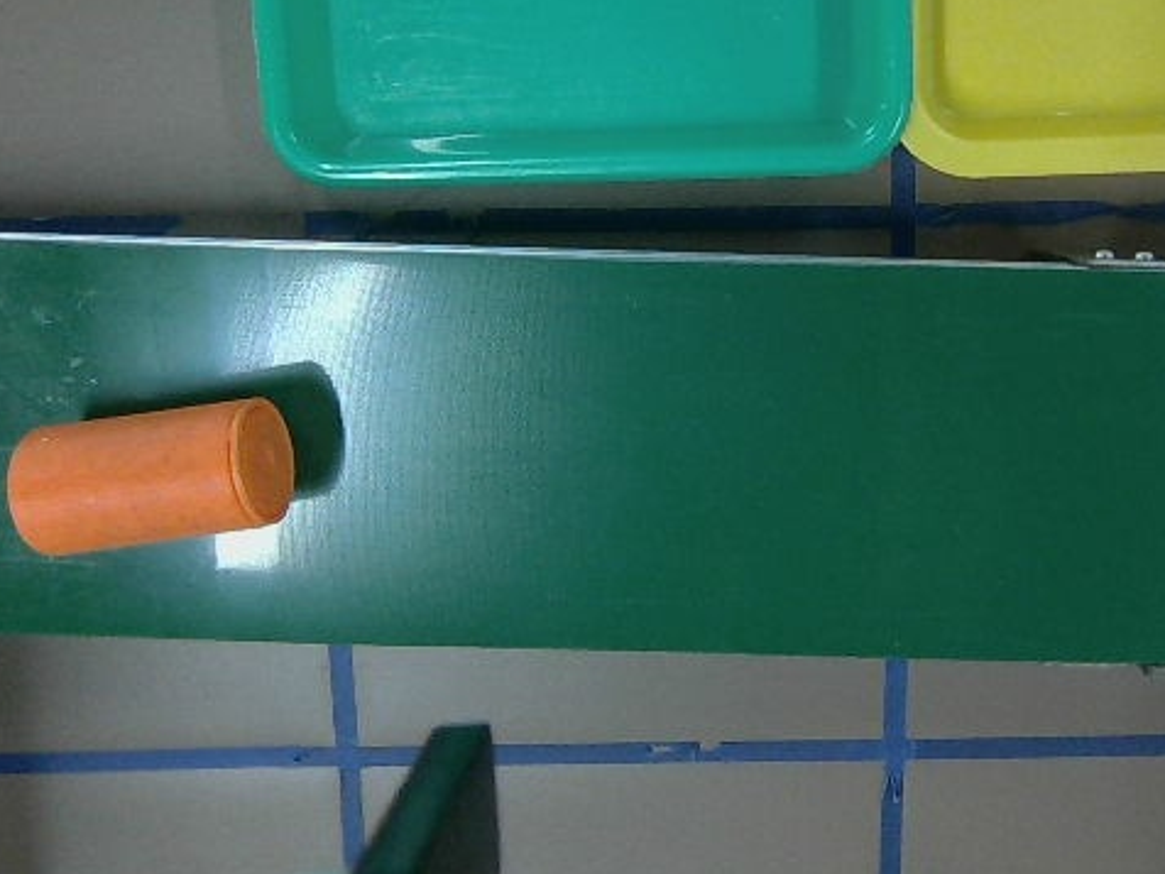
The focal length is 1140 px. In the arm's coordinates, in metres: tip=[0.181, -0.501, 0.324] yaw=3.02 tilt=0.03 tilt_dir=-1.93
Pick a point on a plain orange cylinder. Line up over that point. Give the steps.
Plain orange cylinder: at (121, 481)
Where the gripper would land: (779, 431)
Offset right in the picture ≈ -0.226 m
Offset up in the picture ≈ -0.006 m
Picture right, in the arm's axes = (cos(yaw), sin(yaw)) = (cos(3.02), sin(3.02)) = (-0.993, 0.121)
Picture up, in the arm's axes = (-sin(yaw), cos(yaw)) = (-0.121, -0.993)
Move = offset right × picture right + offset up × picture up = -0.226 × (-0.993, 0.121) + (-0.006) × (-0.121, -0.993) = (0.225, -0.021) m
Goal = tip + move = (0.181, -0.501) + (0.225, -0.021) = (0.406, -0.522) m
Distance to move = √(0.225² + (-0.021)²) = 0.226 m
Lined up already (within 0.02 m)? 0.226 ≥ 0.02, so no
